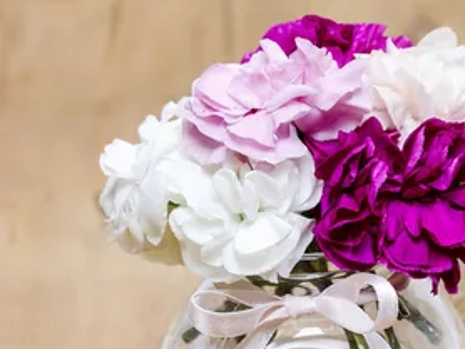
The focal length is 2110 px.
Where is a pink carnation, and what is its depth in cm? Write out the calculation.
Position in the image: (273, 104)
Edges: (184, 126), (365, 82)
Size in pixels = sqrt((365 - 184)**2 + (126 - 82)**2) = 186 px
Actual size ~ 5.8 cm
Distance = focal length * actual size / size in pixels = 2110 * 5.8 / 186 = 65.8 cm
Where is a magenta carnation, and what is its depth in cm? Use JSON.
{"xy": [405, 199], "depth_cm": 65.1}
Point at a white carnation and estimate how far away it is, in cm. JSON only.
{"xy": [447, 96], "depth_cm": 66.6}
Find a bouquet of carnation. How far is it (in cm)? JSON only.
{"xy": [321, 169], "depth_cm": 65.5}
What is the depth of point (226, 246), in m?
0.66
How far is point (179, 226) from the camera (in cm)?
65.7
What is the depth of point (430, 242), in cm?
65.1
